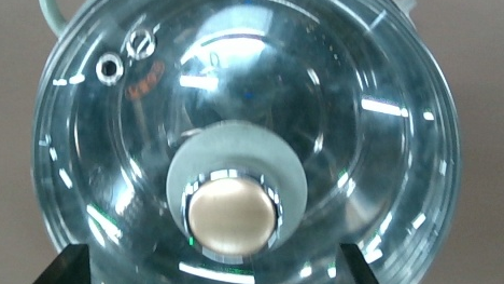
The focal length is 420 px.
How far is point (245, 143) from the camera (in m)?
0.198
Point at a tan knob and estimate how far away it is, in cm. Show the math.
Pixel: (233, 216)
Endpoints: (187, 218), (276, 218)
Size in the image = 276 - 187 = 89 px
True size ≈ 3.8 cm
Distance from the camera = focal length · true size / size in the image = 420 · 3.8 / 89 = 17.9 cm
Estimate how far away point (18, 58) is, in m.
0.363
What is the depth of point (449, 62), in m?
0.359
